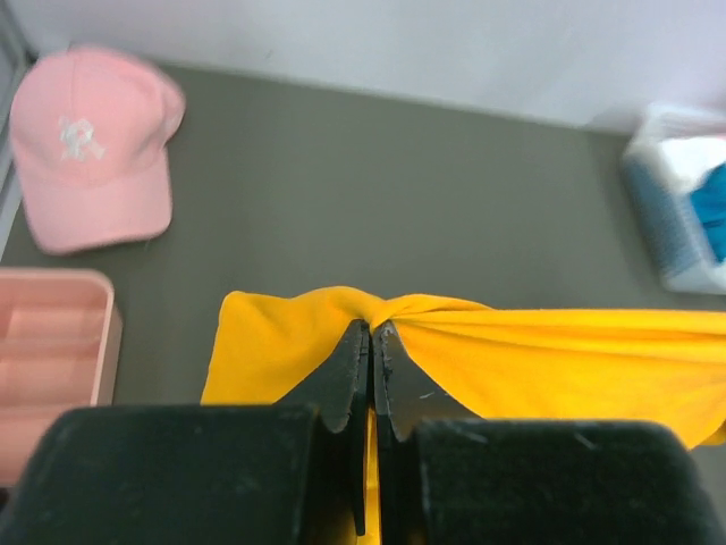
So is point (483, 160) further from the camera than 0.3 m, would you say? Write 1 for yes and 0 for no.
1
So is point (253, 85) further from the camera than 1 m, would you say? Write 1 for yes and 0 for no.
0
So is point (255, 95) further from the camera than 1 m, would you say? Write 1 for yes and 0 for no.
0
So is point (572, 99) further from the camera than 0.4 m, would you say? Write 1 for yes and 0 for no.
1
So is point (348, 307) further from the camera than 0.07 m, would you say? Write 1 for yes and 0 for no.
1
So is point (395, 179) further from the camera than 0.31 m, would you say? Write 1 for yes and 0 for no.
1
